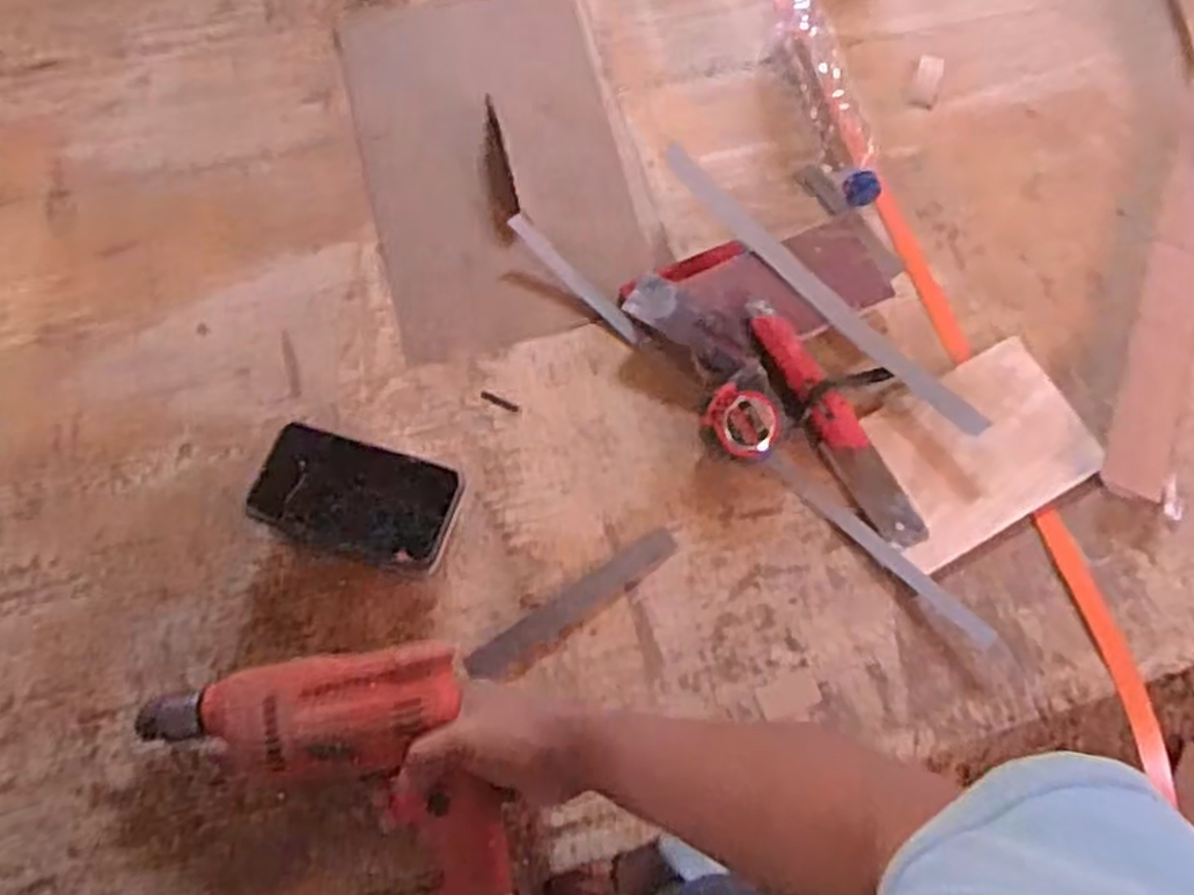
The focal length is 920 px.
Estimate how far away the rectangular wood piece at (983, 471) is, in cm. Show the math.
Endpoints: (909, 557), (1098, 441)
Real size: about 18.3 cm
Size in pixels = sqrt((1098 - 909)^2 + (557 - 441)^2) = 222 px
Distance = focal length * real size / size in pixels = 920 * 18.3 / 222 = 75.8 cm
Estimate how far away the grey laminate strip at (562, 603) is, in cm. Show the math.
Endpoints: (474, 677), (673, 534)
Real size: about 18.7 cm
Size in pixels = sqrt((673 - 474)^2 + (677 - 534)^2) = 245 px
Distance = focal length * real size / size in pixels = 920 * 18.7 / 245 = 70.2 cm
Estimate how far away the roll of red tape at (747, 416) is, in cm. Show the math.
Endpoints: (736, 380), (736, 460)
Real size: about 6.3 cm
Size in pixels = 460 - 380 = 80 px
Distance = focal length * real size / size in pixels = 920 * 6.3 / 80 = 72.5 cm
